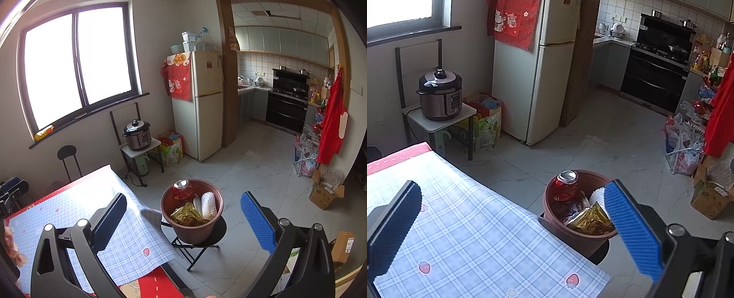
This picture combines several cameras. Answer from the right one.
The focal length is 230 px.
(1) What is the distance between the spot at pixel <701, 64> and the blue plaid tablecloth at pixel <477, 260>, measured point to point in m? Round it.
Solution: 3.4
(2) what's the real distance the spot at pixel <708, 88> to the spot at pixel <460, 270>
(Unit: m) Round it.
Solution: 2.8
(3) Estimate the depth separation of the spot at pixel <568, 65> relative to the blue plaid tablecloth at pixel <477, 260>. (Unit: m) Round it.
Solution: 1.4
